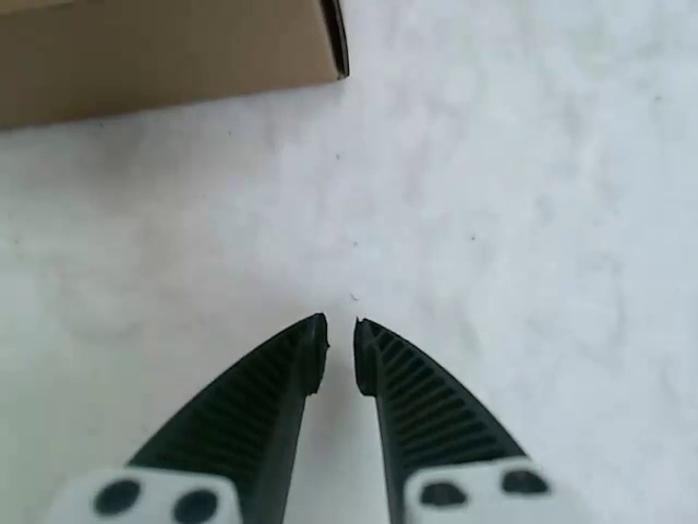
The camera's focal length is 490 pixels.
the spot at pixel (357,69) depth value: 0.18 meters
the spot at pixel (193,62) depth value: 0.16 meters
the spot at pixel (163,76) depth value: 0.17 meters
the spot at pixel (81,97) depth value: 0.17 meters
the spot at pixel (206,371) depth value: 0.18 meters
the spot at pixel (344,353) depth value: 0.17 meters
